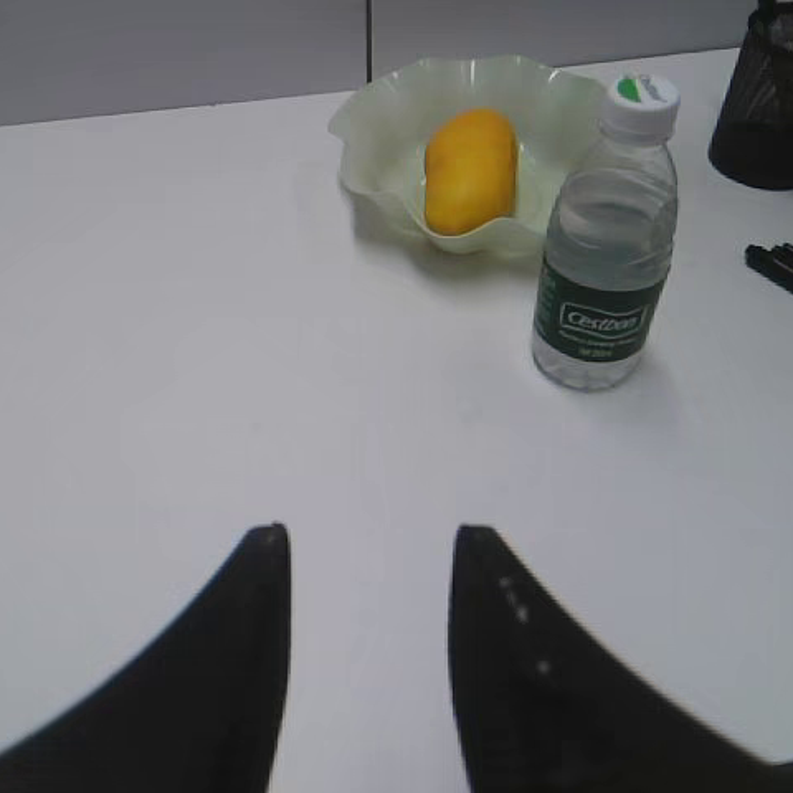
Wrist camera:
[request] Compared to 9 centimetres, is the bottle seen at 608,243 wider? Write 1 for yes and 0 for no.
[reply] 0
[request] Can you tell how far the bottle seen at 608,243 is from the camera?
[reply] 385 millimetres
